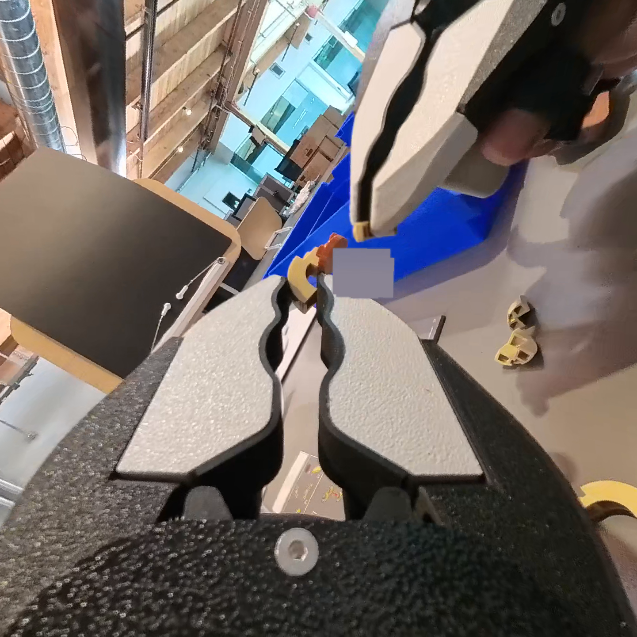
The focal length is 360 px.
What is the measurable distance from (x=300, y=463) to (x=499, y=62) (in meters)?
0.303

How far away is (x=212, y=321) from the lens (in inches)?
3.88

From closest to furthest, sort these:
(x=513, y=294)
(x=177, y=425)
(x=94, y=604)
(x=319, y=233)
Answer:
(x=94, y=604), (x=177, y=425), (x=513, y=294), (x=319, y=233)

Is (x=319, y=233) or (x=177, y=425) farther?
(x=319, y=233)

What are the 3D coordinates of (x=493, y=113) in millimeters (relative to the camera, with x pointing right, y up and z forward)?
(65, 77, 135)

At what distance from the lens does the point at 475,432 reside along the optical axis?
0.072m

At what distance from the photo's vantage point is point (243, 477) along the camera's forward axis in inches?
2.75

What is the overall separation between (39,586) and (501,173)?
0.199m

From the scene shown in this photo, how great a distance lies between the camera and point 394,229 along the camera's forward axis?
16.8 centimetres

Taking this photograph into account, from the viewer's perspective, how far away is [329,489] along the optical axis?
10.36 inches

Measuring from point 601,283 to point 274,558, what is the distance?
0.209 m

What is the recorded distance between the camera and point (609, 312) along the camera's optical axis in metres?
0.175

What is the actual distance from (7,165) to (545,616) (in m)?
5.254

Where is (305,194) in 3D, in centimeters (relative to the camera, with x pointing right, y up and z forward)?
(-10.6, 89.7, 254.6)

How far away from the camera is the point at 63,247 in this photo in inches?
22.20

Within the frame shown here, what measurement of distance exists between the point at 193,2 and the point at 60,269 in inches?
239.26

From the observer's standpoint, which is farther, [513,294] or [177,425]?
[513,294]

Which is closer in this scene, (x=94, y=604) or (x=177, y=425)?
(x=94, y=604)

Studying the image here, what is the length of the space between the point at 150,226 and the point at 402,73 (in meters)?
0.547

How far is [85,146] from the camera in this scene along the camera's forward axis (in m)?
3.583

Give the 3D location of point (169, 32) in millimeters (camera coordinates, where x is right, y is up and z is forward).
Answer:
(-2036, 3877, 4632)

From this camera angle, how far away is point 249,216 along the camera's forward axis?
205.1 centimetres

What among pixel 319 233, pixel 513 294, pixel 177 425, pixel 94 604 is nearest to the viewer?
pixel 94 604
